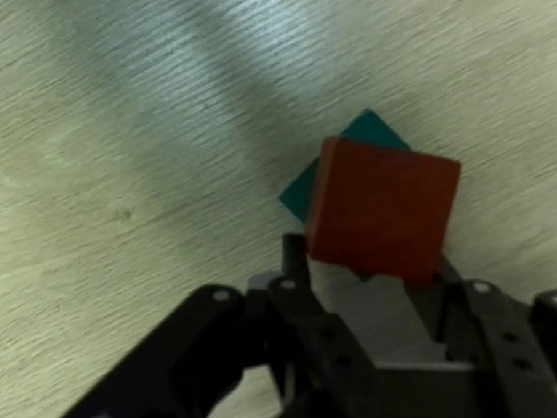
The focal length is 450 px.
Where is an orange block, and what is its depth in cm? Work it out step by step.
Pixel: (384, 188)
Opposite edges: (368, 272), (393, 150)
Span in the image = √((393 - 368)² + (272 - 150)²) = 125 px
Physical span ≈ 4.3 cm
Distance = focal length × physical span / span in the image = 450 × 4.3 / 125 = 15.5 cm
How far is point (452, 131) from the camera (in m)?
0.220
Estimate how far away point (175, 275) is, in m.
0.240
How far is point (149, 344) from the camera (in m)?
0.099
